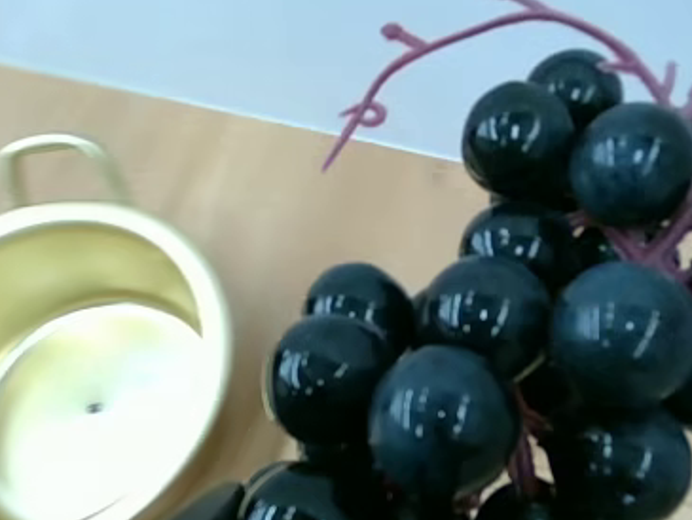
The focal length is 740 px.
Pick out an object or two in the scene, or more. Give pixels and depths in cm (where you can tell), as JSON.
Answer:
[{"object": "pot", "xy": [23, 395], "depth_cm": 37.8}, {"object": "grapes", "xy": [556, 353]}]

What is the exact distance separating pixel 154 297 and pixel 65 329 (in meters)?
0.054

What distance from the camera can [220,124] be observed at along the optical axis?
470 millimetres

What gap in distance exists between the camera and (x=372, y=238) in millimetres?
414

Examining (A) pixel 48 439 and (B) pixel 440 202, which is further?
(B) pixel 440 202

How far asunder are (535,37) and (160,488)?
0.251m

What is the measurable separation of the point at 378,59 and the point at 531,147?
0.893 feet

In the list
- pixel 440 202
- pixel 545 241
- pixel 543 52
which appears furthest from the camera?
pixel 440 202

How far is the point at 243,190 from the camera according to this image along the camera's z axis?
44.2 cm

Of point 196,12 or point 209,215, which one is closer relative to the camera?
point 196,12

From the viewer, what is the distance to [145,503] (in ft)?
0.914

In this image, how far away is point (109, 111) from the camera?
48.6 centimetres

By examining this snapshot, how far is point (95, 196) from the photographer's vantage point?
452 millimetres

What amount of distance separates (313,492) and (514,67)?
0.956ft

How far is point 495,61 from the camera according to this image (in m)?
0.357

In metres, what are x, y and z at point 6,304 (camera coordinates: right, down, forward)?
(-0.165, 0.022, 0.372)

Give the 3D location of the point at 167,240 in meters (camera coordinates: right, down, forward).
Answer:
(-0.079, -0.008, 0.337)

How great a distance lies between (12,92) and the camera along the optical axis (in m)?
0.505
